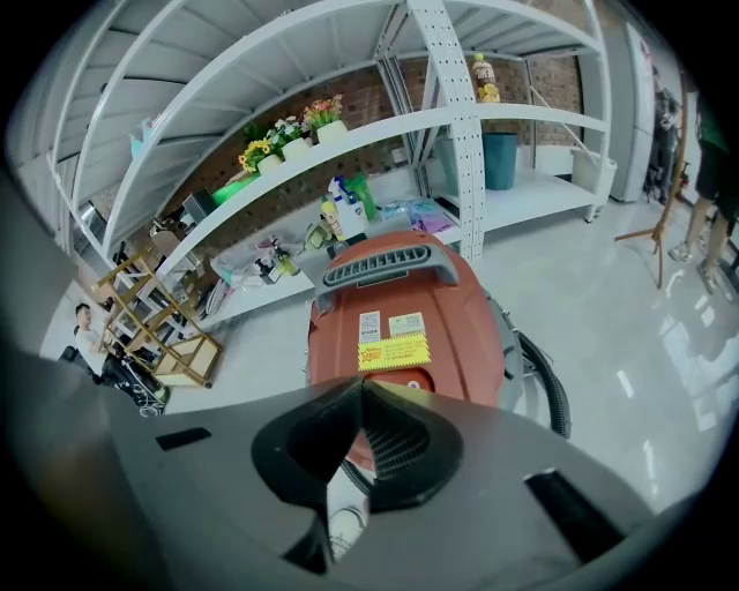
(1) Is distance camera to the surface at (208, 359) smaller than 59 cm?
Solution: No
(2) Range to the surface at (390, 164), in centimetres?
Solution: Approx. 95.8 cm
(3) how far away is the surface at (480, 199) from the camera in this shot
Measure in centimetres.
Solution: Approx. 52.5 cm
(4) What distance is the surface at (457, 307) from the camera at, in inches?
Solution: Approx. 5.9 in
